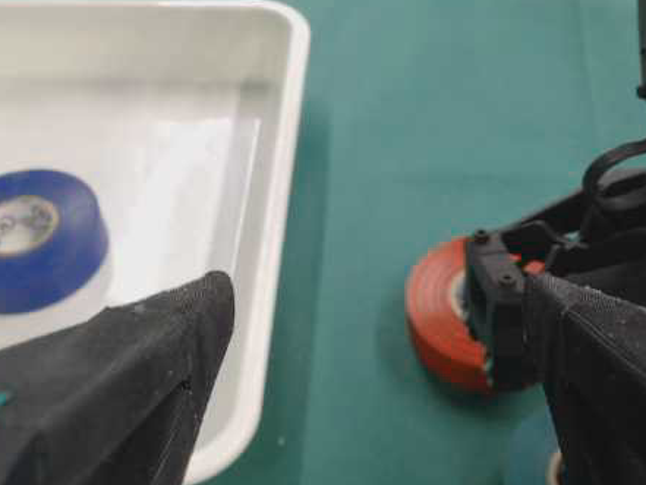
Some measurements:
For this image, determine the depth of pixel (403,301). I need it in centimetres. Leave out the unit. 42.6
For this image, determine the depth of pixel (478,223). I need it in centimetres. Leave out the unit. 45.6
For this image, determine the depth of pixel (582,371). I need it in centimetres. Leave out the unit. 13.2
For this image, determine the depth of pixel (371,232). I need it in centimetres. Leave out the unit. 45.6
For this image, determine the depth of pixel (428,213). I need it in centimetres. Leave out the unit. 46.2
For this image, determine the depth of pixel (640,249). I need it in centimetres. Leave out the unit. 28.0
